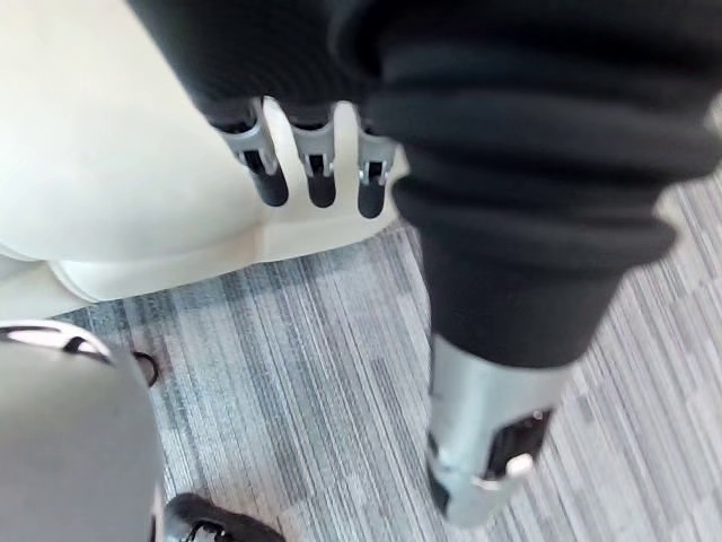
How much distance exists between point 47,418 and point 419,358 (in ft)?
1.879

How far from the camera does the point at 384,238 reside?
0.703 meters

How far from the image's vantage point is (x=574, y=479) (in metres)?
0.723

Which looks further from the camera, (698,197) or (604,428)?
(698,197)

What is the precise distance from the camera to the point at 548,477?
2.307 feet

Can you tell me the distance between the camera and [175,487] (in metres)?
0.496

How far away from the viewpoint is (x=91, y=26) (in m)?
0.198

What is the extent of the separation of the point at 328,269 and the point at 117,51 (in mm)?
466

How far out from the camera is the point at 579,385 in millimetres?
782

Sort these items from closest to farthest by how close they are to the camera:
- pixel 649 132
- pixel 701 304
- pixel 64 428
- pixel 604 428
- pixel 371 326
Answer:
pixel 649 132
pixel 64 428
pixel 371 326
pixel 604 428
pixel 701 304

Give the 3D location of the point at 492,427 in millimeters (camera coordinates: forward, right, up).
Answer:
(69, 25, -30)

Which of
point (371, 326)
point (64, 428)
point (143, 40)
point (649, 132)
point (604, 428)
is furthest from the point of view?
point (604, 428)

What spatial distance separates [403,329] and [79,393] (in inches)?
21.29

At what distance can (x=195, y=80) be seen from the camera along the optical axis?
6.3 cm

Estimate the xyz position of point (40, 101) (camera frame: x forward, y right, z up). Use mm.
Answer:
(185, -182, 99)

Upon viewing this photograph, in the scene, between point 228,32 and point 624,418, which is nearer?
point 228,32

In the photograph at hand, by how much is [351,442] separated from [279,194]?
1.739ft

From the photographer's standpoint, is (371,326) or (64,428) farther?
(371,326)

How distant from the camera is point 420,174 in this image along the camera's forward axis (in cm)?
5.5

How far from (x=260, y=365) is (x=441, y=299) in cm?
56.0

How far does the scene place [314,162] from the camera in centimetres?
16.0

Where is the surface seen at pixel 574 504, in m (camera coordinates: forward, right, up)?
(0.710, 0.430, -0.466)

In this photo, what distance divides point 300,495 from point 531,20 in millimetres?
645
